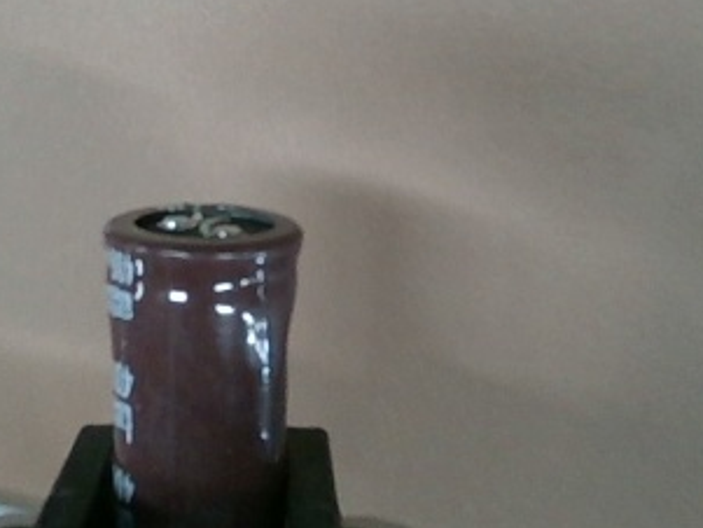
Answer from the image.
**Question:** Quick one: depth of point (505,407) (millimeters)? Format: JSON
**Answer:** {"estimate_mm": 212}

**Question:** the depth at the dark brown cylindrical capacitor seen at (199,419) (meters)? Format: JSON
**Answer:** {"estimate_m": 0.126}

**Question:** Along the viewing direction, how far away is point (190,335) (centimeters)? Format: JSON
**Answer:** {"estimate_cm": 12.2}

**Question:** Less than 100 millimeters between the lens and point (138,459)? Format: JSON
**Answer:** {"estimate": false}

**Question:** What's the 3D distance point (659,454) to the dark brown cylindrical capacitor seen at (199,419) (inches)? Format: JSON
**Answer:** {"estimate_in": 4.9}

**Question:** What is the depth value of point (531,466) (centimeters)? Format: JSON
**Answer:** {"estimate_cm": 21.6}

